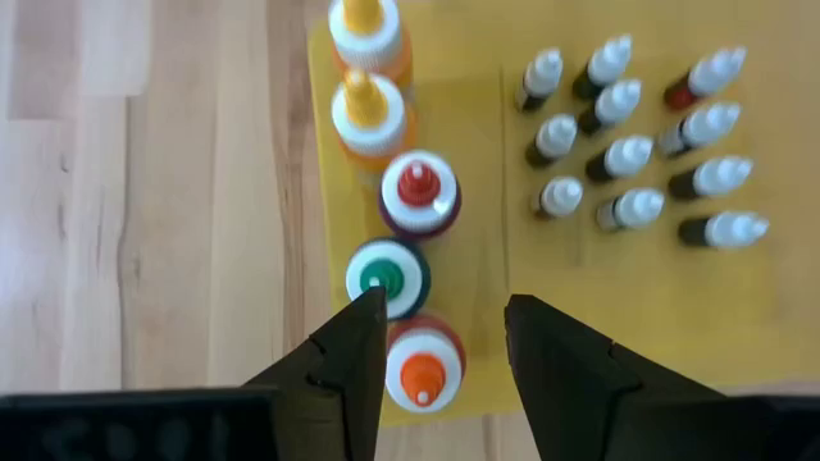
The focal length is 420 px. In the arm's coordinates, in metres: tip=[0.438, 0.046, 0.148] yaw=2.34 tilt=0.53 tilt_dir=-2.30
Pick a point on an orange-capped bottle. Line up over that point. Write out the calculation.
Orange-capped bottle: pixel (426, 366)
Going straight down, the gripper lands at: (442, 308)
Error right in the picture ≈ -0.007 m
Error up in the picture ≈ -0.020 m
Picture right, in the arm's axes = (cos(yaw), sin(yaw)) = (cos(2.34), sin(2.34)) = (-0.696, 0.718)
Picture up, in the arm's axes = (-sin(yaw), cos(yaw)) = (-0.718, -0.696)
Move = error right * picture right + error up * picture up = -0.007 * (-0.696, 0.718) + (-0.020) * (-0.718, -0.696) = (0.019, 0.009) m
Target = tip + move = (0.438, 0.046) + (0.019, 0.009) = (0.457, 0.055) m
Length of the move = sqrt(0.019^2 + 0.009^2) = 0.021 m
Lined up to begin with (within 0.02 m)? 0.021 >= 0.02, so no
